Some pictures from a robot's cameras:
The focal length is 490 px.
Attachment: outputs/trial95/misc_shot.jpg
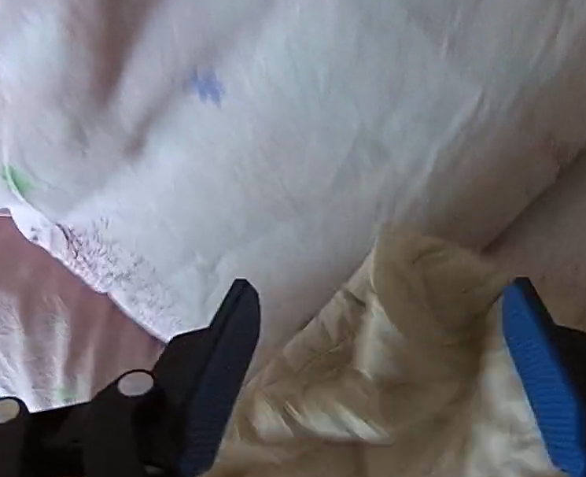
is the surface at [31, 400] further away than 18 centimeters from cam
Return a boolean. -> True
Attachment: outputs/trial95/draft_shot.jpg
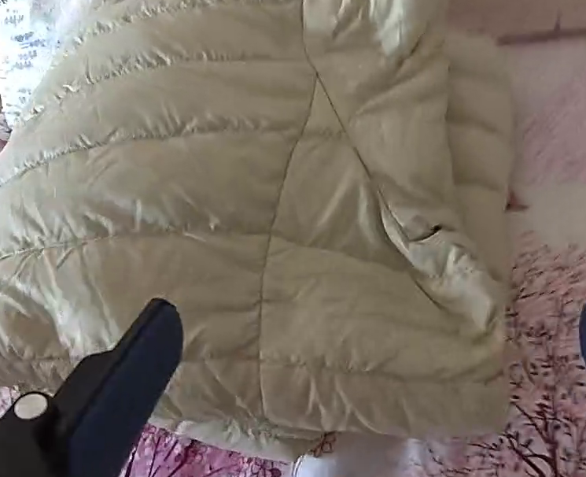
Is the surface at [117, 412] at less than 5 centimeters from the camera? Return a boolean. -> False
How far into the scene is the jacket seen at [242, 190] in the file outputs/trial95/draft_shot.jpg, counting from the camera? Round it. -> About 20 centimeters.
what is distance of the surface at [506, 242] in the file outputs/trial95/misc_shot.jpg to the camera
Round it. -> About 25 centimeters.
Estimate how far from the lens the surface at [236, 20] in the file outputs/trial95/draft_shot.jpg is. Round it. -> About 25 centimeters.
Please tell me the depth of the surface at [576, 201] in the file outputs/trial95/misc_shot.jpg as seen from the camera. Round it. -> About 22 centimeters.
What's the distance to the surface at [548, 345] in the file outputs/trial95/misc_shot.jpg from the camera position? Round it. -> About 8 centimeters.
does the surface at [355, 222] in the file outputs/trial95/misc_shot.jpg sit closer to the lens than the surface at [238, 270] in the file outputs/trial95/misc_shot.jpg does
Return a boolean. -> True
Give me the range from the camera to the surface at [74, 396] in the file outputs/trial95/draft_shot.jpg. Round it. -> About 8 centimeters.
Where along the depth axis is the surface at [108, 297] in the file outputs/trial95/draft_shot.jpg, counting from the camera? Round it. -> About 18 centimeters.
